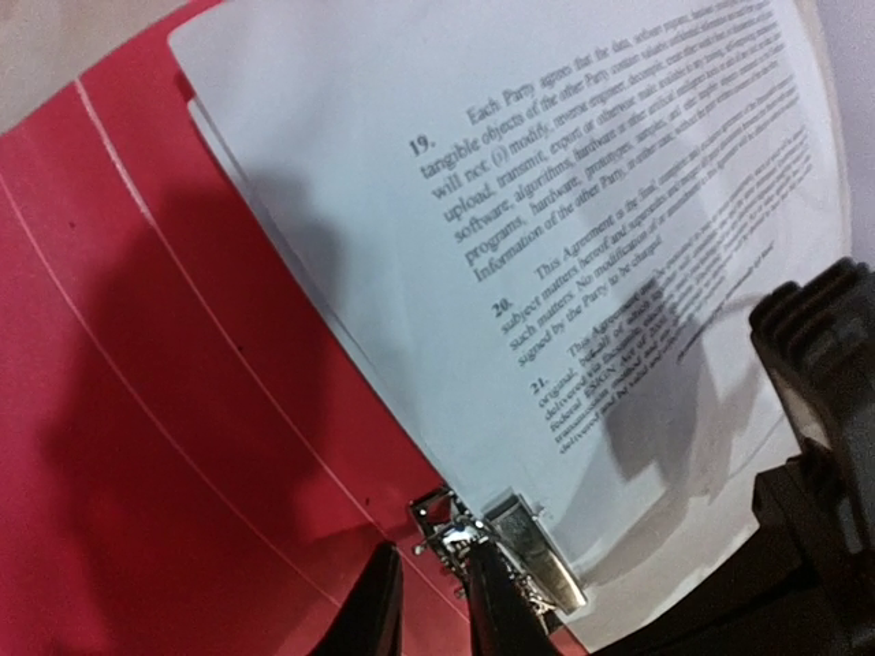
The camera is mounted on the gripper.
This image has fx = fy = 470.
Depth to the printed page at [542, 204], please. A rough figure will do.
=> Approximately 4in
Which horizontal and vertical shift centers the end effector on the printed page at [542, 204]? A rough figure will do.
=> Right by 1in; up by 3in
